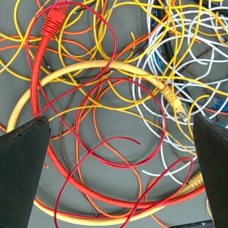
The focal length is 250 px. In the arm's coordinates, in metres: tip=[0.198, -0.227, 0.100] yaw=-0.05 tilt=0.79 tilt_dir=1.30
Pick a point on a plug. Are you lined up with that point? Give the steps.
Plug: pixel (54, 15)
Where the gripper would land if lowered straight down: (100, 100)
Gap right in the image ~ -0.040 m
Gap up in the image ~ 0.074 m
Image right, in the arm's axes = (cos(yaw), sin(yaw)) = (cos(-0.05), sin(-0.05)) = (0.999, -0.050)
Image up, in the arm's axes = (-sin(yaw), cos(yaw)) = (0.050, 0.999)
Move = gap right * image right + gap up * image up = -0.040 * (0.999, -0.050) + 0.074 * (0.050, 0.999) = (-0.036, 0.076) m
New position = tip + move = (0.198, -0.227) + (-0.036, 0.076) = (0.162, -0.151) m
Length of the move = sqrt((-0.036)**2 + 0.076**2) = 0.084 m
Lined up (within 0.02 m)? 0.084 >= 0.02, so no
